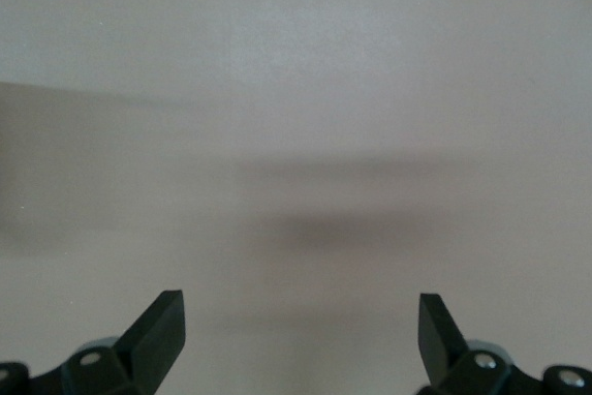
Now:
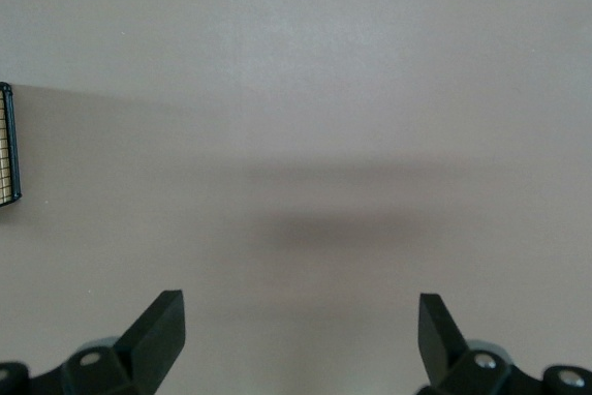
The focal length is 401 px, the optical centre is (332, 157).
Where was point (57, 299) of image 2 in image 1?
[37, 311]
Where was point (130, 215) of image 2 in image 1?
[114, 220]
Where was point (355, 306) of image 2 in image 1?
[358, 315]
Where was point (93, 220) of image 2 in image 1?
[74, 226]
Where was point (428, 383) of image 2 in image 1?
on the gripper
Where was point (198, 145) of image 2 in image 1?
[186, 144]
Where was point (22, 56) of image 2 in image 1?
out of view
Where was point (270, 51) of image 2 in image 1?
[261, 40]
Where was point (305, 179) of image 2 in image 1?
[301, 179]
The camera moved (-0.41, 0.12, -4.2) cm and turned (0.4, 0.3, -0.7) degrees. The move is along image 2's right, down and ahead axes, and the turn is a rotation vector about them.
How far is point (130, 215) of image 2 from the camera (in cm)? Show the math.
In image 1: (114, 220)
Lens distortion: small
Without the rotation = (114, 220) rotated by (-0.4, -0.3, 0.7) degrees = (110, 220)
Shift in x = 110 - 130 = -20 px
Pixels from centre = 110 - 332 = -222 px
Depth = (focal length × move right - pixels from centre × move ahead) / shift = (401 × (-0.41) - (-222) × (-4.2)) / (-20) = (-164.41 - 932.4) / (-20) = -1096.81 / (-20) = 54.8 cm
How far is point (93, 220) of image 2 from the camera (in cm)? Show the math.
In image 1: (74, 226)
Lens distortion: small
Without the rotation = (74, 226) rotated by (-0.4, -0.3, 0.7) degrees = (70, 226)
Shift in x = 70 - 93 = -23 px
Pixels from centre = 70 - 332 = -262 px
Depth = (focal length × move right - pixels from centre × move ahead) / shift = (401 × (-0.41) - (-262) × (-4.2)) / (-23) = (-164.41 - 1100.4) / (-23) = -1264.81 / (-23) = 55.0 cm
